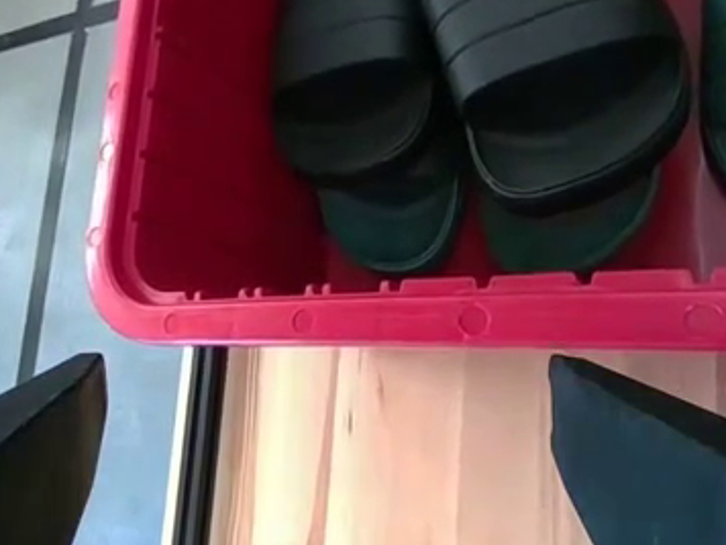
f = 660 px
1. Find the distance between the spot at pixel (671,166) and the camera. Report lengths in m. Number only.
0.393
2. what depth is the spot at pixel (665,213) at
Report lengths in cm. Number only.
39.1
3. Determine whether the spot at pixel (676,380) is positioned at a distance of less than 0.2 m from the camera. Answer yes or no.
No
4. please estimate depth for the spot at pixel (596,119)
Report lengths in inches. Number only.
12.8
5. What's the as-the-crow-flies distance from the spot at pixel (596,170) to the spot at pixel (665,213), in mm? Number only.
95
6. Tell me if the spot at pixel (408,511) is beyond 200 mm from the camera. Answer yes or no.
Yes
